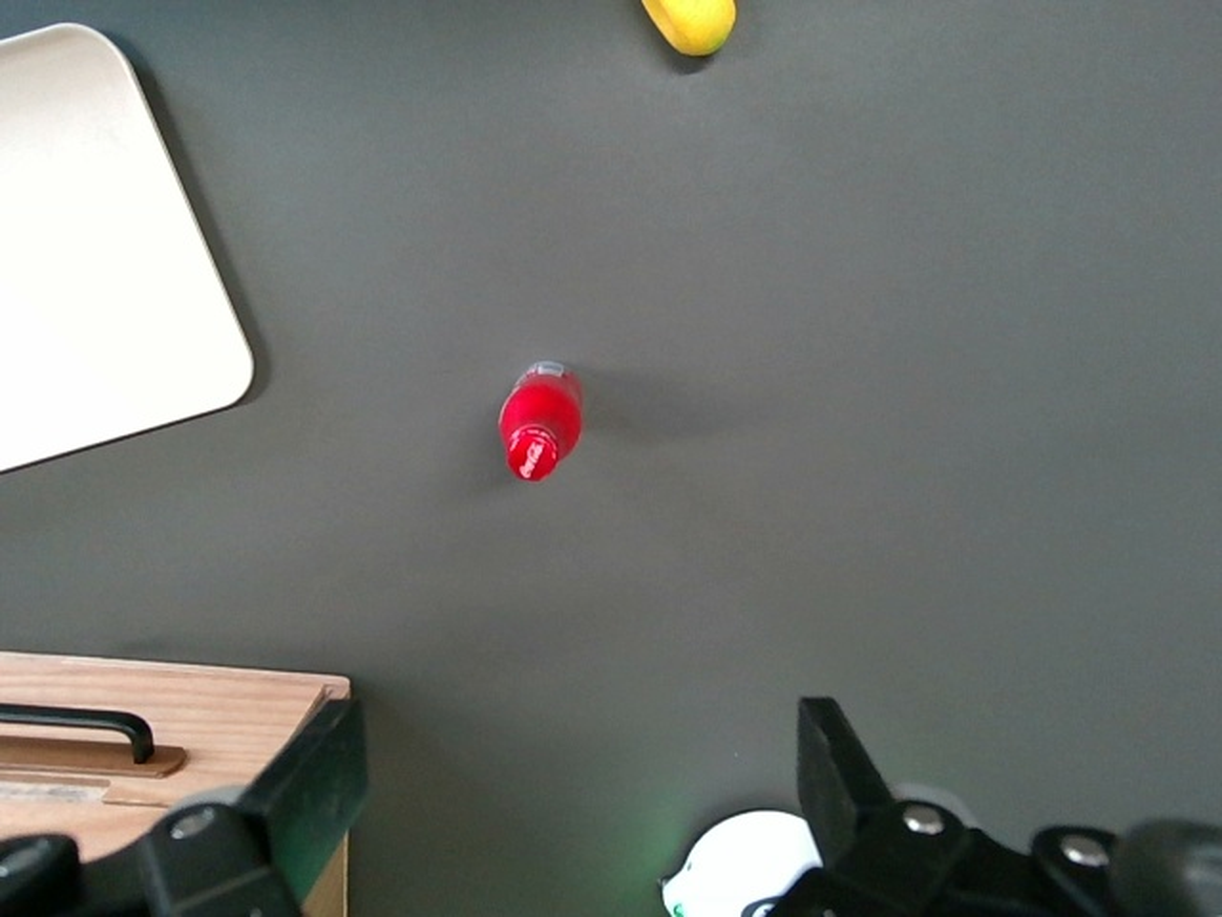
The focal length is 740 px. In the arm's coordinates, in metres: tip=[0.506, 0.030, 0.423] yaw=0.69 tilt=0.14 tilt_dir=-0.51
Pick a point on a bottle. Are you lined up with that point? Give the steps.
Bottle: pixel (537, 426)
Going straight down, the gripper lands at: (579, 399)
Error right in the image ~ -0.024 m
Error up in the image ~ 0.001 m
Image right, in the arm's axes = (cos(yaw), sin(yaw)) = (cos(0.69), sin(0.69)) = (0.771, 0.637)
Image up, in the arm's axes = (-sin(yaw), cos(yaw)) = (-0.637, 0.771)
Move = error right * image right + error up * image up = -0.024 * (0.771, 0.637) + 0.001 * (-0.637, 0.771) = (-0.019, -0.015) m
New position = tip + move = (0.506, 0.030) + (-0.019, -0.015) = (0.487, 0.015) m
Length of the move = sqrt((-0.019)**2 + (-0.015)**2) = 0.024 m
Lined up (within 0.02 m)? 0.024 >= 0.02, so no
